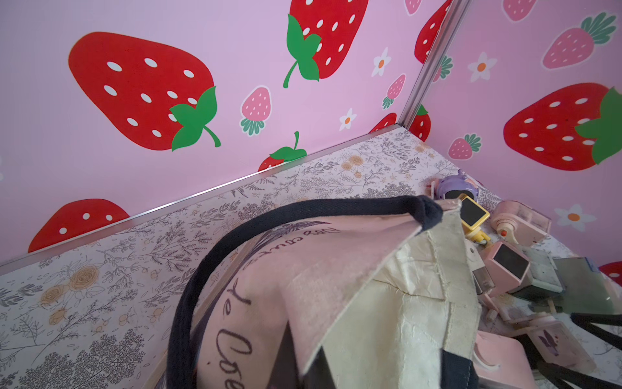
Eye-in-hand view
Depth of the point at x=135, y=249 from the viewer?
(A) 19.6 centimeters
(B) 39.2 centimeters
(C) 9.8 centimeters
B

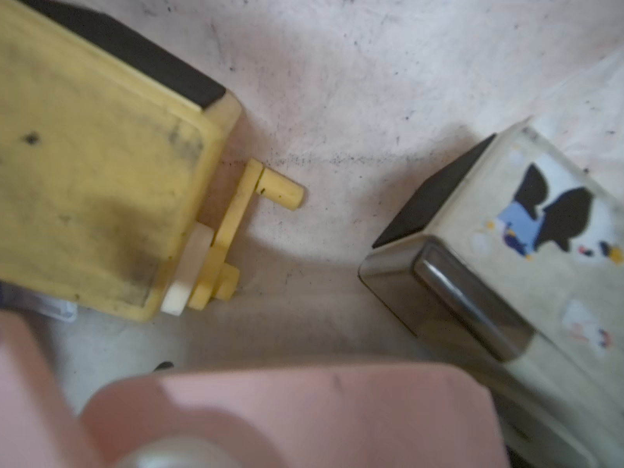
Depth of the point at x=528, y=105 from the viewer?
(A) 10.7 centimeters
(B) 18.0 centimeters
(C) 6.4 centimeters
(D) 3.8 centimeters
A

